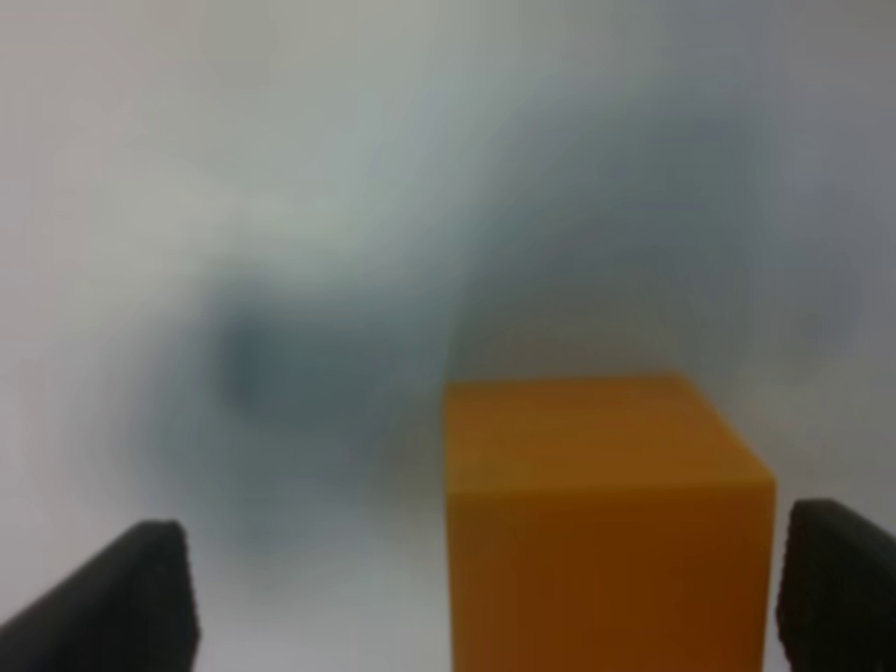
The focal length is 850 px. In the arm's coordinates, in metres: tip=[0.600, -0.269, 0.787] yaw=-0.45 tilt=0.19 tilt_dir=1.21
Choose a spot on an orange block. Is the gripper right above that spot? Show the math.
Orange block: pixel (611, 511)
Where the gripper would land: (468, 549)
Error right in the image ≈ 0.017 m
Error up in the image ≈ 0.011 m
Image right, in the arm's axes = (cos(yaw), sin(yaw)) = (cos(-0.45), sin(-0.45)) = (0.900, -0.435)
Image up, in the arm's axes = (-sin(yaw), cos(yaw)) = (0.435, 0.900)
Move = error right × image right + error up × image up = 0.017 × (0.900, -0.435) + 0.011 × (0.435, 0.900) = (0.020, 0.003) m
Goal = tip + move = (0.600, -0.269) + (0.020, 0.003) = (0.620, -0.266) m
Length of the move = √(0.020² + 0.003²) = 0.02022 m
Lined up (within 0.02 m)? 0.02022 ≥ 0.02, so no
